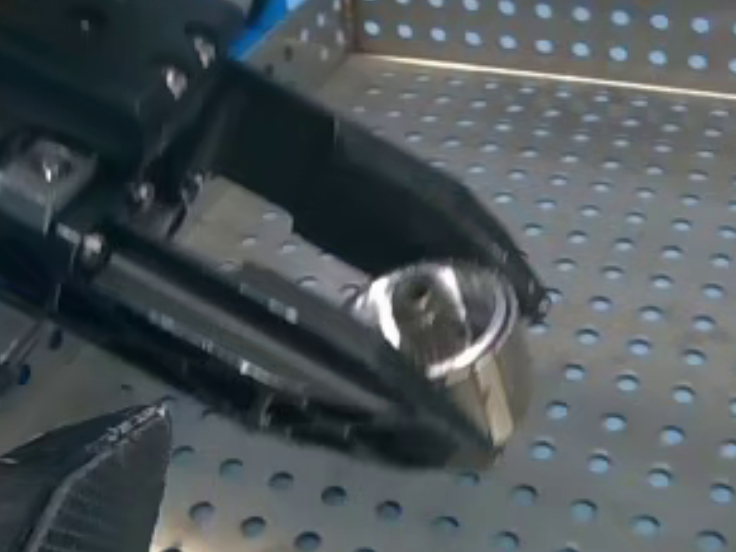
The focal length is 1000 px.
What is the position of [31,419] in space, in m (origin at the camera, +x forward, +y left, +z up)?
(0.286, 0.096, -0.041)

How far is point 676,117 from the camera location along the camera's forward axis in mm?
384

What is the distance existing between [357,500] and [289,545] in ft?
0.070

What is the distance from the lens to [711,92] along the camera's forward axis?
392 mm

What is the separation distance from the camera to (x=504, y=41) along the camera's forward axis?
41.5cm

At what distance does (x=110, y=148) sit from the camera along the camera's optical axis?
0.164 meters

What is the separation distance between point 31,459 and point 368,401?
0.083 metres

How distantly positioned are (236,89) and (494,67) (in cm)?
25.0

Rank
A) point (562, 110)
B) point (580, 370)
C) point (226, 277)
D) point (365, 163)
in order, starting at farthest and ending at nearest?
point (562, 110) → point (580, 370) → point (365, 163) → point (226, 277)

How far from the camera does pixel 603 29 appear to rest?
396 mm

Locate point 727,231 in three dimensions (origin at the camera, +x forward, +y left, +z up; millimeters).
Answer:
(330, -118, 15)

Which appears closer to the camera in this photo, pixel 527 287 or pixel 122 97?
pixel 122 97

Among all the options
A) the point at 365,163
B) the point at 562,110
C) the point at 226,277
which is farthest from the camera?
the point at 562,110

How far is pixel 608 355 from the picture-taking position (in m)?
0.288

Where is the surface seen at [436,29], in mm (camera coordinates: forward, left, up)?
(425, -28, 103)

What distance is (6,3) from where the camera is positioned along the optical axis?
16.7cm

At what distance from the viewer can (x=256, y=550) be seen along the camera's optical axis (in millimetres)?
244

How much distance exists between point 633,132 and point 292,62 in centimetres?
13.5

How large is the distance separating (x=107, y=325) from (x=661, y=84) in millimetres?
292

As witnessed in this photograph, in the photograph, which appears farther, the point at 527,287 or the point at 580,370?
the point at 580,370

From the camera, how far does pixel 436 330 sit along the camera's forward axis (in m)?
0.189

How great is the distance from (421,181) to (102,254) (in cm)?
7.0
